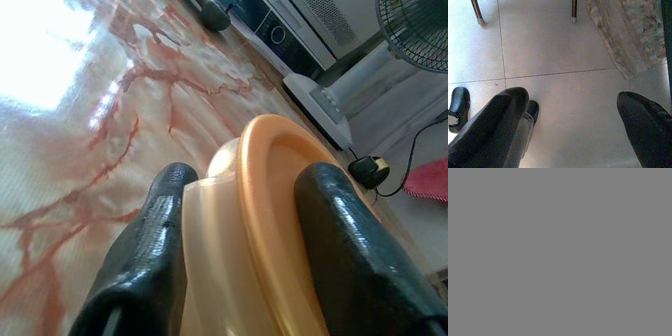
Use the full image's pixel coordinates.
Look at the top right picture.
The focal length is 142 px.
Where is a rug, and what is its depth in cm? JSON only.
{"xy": [630, 31], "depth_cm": 66.5}
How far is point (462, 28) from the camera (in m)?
0.594
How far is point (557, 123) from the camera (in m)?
0.640
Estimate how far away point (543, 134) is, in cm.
63.5
